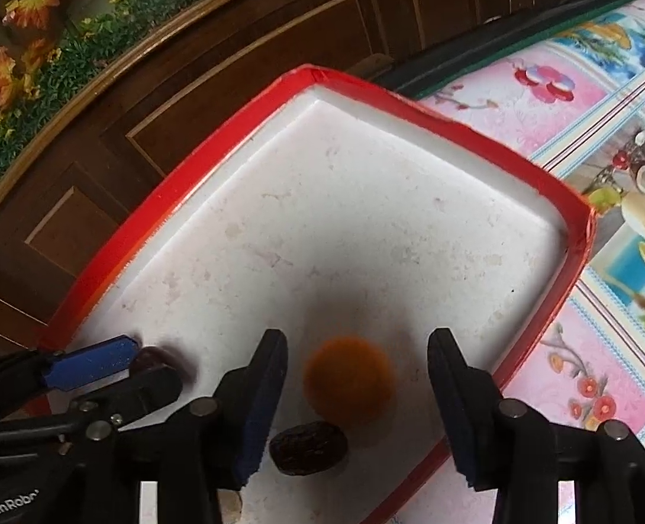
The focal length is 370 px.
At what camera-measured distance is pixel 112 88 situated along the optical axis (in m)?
0.646

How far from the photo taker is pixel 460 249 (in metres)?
0.166

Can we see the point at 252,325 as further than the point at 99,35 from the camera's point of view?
No

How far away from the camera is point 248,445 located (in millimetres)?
77

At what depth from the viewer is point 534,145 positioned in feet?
0.600

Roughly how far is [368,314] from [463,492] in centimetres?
9.3

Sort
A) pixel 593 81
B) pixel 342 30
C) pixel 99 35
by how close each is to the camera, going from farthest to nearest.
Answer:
1. pixel 342 30
2. pixel 99 35
3. pixel 593 81

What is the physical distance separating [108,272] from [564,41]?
15.10 inches

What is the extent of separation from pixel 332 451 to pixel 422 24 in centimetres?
118.0

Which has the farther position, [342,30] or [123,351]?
[342,30]

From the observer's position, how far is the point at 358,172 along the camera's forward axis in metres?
0.203

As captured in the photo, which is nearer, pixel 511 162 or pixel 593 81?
pixel 511 162

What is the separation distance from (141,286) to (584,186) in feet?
0.905

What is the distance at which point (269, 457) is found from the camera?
0.147 m

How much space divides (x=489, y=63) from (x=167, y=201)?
0.251 m

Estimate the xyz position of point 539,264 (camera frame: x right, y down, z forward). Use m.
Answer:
(0.103, 0.002, 0.151)

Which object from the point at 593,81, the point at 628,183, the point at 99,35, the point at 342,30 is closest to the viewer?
the point at 628,183

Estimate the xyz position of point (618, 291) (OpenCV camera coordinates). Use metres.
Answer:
(0.144, 0.016, 0.135)

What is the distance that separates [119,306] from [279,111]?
6.66 inches

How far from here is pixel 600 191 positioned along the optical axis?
15.8 centimetres

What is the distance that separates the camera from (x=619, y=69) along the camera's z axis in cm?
18.2

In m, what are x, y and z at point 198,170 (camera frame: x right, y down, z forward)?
(-0.079, -0.057, 0.217)

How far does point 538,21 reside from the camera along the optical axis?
23.5 cm
